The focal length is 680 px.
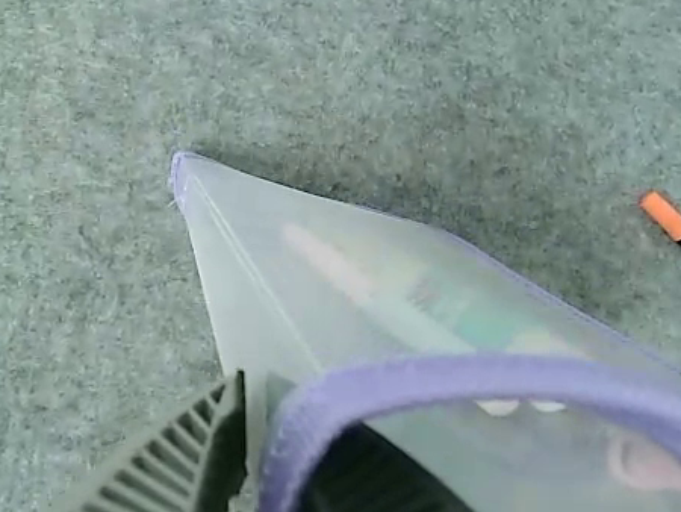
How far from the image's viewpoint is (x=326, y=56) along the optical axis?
1.057ft

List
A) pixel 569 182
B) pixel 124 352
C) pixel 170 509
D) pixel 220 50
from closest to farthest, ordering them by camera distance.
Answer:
pixel 170 509 → pixel 124 352 → pixel 220 50 → pixel 569 182

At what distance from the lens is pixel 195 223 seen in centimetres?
29.0

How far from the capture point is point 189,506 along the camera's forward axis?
9.2 centimetres

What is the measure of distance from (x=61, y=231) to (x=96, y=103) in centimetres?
5.8

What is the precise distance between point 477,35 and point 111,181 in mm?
186

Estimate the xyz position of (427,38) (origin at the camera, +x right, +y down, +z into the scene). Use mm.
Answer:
(41, -103, 333)

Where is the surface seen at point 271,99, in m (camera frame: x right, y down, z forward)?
(-0.032, -0.072, 0.314)

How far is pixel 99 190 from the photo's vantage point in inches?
11.56

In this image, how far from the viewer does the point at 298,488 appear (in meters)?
0.097

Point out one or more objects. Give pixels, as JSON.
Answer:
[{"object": "pouch wall", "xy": [429, 315]}]

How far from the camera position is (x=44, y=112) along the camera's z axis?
0.293m

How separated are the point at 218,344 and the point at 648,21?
0.875ft

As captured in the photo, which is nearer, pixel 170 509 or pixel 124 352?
pixel 170 509

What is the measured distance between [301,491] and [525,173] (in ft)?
0.869

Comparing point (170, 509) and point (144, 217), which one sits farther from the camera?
point (144, 217)

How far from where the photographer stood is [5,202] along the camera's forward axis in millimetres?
285

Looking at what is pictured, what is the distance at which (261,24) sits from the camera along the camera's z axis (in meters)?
0.318
